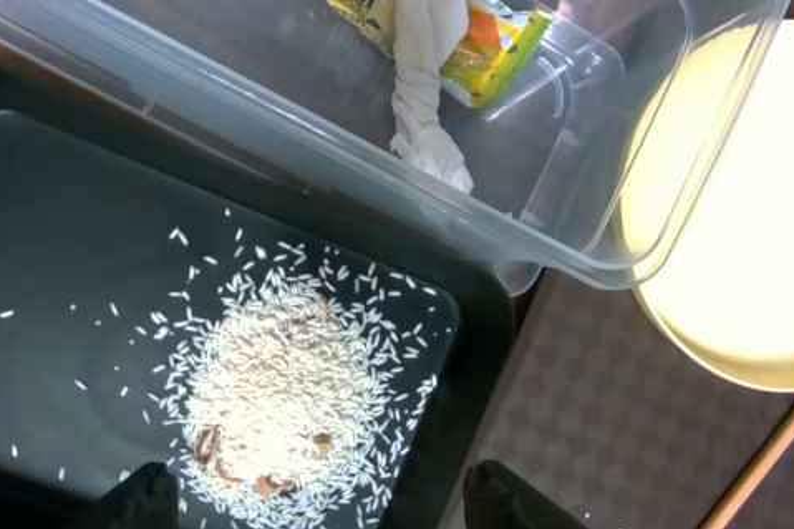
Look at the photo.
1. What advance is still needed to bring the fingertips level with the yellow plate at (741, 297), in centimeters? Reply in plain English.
Ignoring sideways offset, the yellow plate at (741, 297) is ahead of the fingertips along the tool axis by 18.7 cm.
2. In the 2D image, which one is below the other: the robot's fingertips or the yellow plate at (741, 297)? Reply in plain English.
In the 2D image, the robot's fingertips are below the yellow plate at (741, 297).
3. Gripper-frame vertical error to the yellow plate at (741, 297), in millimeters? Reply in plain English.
For the arm to point straight at the yellow plate at (741, 297), its up/down shift in the gripper's own frame is 52 mm down.
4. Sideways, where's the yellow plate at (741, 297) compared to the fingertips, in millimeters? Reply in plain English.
I need to move sideways to line up with the yellow plate at (741, 297), and the move is 227 mm right.
